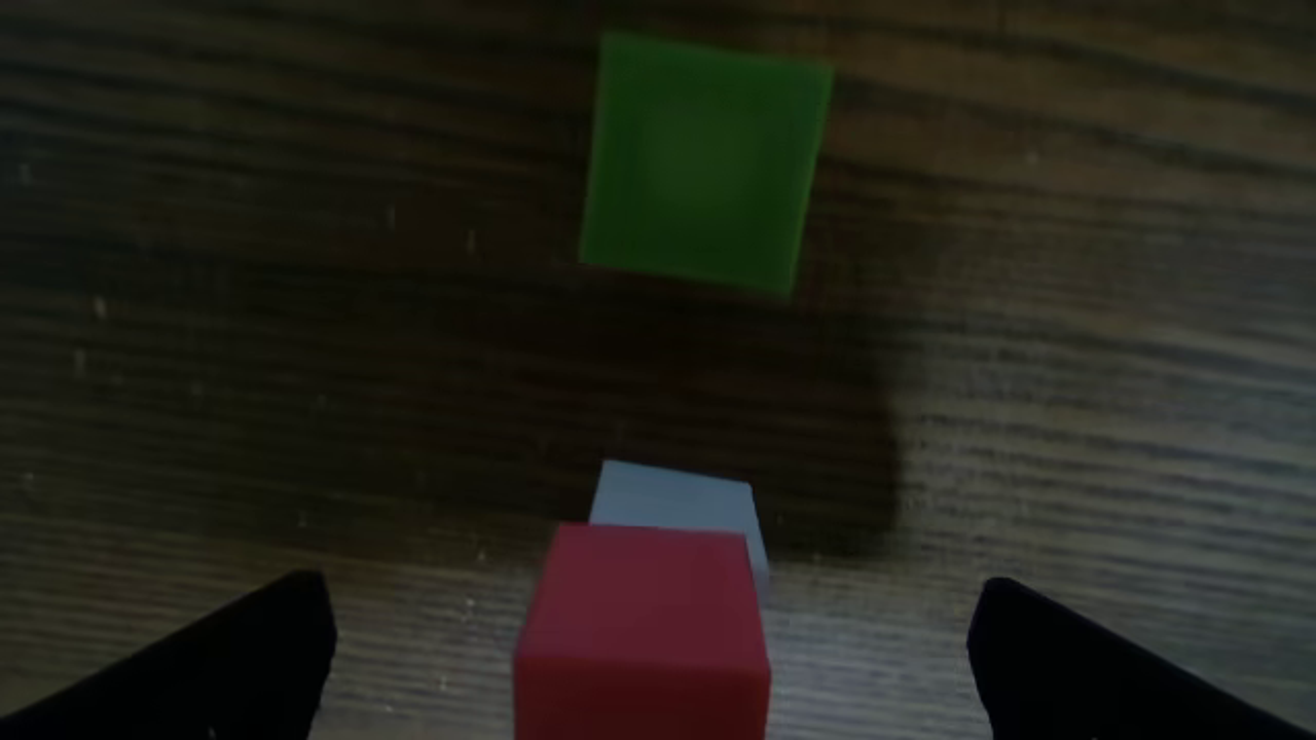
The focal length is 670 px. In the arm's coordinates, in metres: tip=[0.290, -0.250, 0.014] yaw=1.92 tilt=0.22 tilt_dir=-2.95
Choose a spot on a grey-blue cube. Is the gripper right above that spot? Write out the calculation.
Grey-blue cube: pixel (679, 504)
Where the gripper would land: (648, 540)
Offset right in the picture ≈ 0.006 m
Offset up in the picture ≈ 0.010 m
Picture right, in the arm's axes = (cos(yaw), sin(yaw)) = (cos(1.92), sin(1.92)) = (-0.342, 0.940)
Picture up, in the arm's axes = (-sin(yaw), cos(yaw)) = (-0.940, -0.342)
Move = offset right × picture right + offset up × picture up = 0.006 × (-0.342, 0.940) + 0.010 × (-0.940, -0.342) = (-0.011, 0.002) m
Goal = tip + move = (0.290, -0.250) + (-0.011, 0.002) = (0.279, -0.248) m
Distance to move = √((-0.011)² + 0.002²) = 0.011 m
Lined up (within 0.02 m)? 0.011 < 0.02, so yes
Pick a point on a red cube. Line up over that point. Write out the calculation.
Red cube: pixel (642, 658)
Where the gripper would land: (648, 540)
Offset right in the picture ≈ 0.001 m
Offset up in the picture ≈ 0.015 m (measured parallel to the ground, though from here the point appears below the landing spot)
Picture right, in the arm's axes = (cos(yaw), sin(yaw)) = (cos(1.92), sin(1.92)) = (-0.342, 0.940)
Picture up, in the arm's axes = (-sin(yaw), cos(yaw)) = (-0.940, -0.342)
Move = offset right × picture right + offset up × picture up = 0.001 × (-0.342, 0.940) + 0.015 × (-0.940, -0.342) = (-0.014, -0.004) m
Goal = tip + move = (0.290, -0.250) + (-0.014, -0.004) = (0.276, -0.254) m
Distance to move = √((-0.014)² + (-0.004)²) = 0.015 m
Lined up to begin with (within 0.02 m)? 0.015 < 0.02, so yes
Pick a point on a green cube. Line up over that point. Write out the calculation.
Green cube: pixel (706, 159)
Where the gripper would land: (648, 540)
Offset right in the picture ≈ 0.007 m
Offset up in the picture ≈ 0.063 m
Picture right, in the arm's axes = (cos(yaw), sin(yaw)) = (cos(1.92), sin(1.92)) = (-0.342, 0.940)
Picture up, in the arm's axes = (-sin(yaw), cos(yaw)) = (-0.940, -0.342)
Move = offset right × picture right + offset up × picture up = 0.007 × (-0.342, 0.940) + 0.063 × (-0.940, -0.342) = (-0.062, -0.015) m
Goal = tip + move = (0.290, -0.250) + (-0.062, -0.015) = (0.228, -0.265) m
Distance to move = √((-0.062)² + (-0.015)²) = 0.064 m
Lined up to begin with (within 0.02 m)? 0.064 ≥ 0.02, so no
